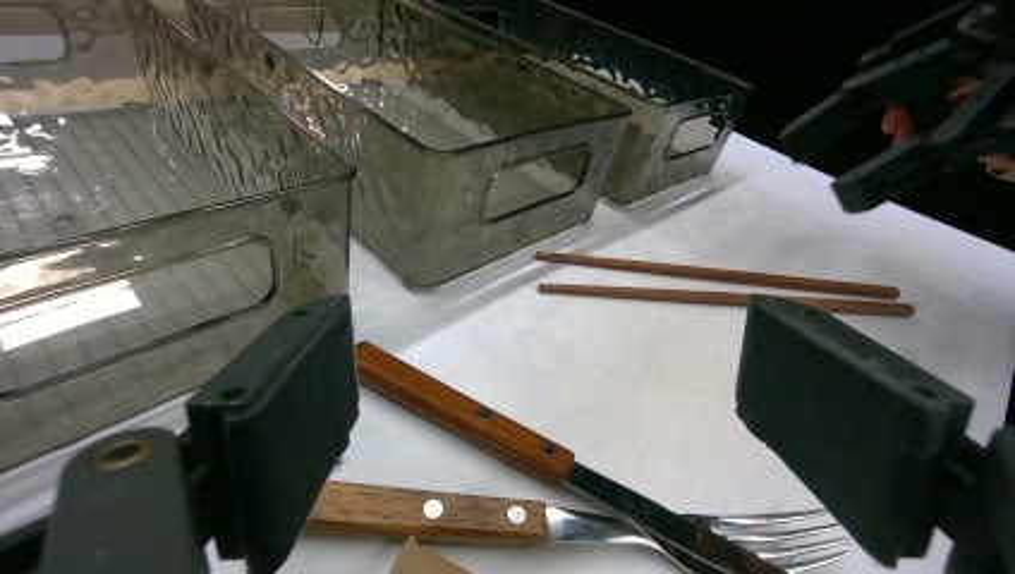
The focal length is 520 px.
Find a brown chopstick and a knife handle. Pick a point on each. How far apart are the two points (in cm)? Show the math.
Brown chopstick: pixel (731, 276), depth ≈ 32.5 cm
Knife handle: pixel (389, 376), depth ≈ 20.2 cm
Gap in the image plane ≈ 19.1 cm
Depth gap = 32.5 - 20.2 = 12.3 cm
Total distance = √(gap in the image plane² + depth gap²) = √(19.1² + 12.3²) = 22.7 cm
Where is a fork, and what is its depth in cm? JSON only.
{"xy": [357, 508], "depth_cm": 16.0}
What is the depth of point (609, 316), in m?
0.275
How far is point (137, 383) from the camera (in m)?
0.169
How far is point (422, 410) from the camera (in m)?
0.198
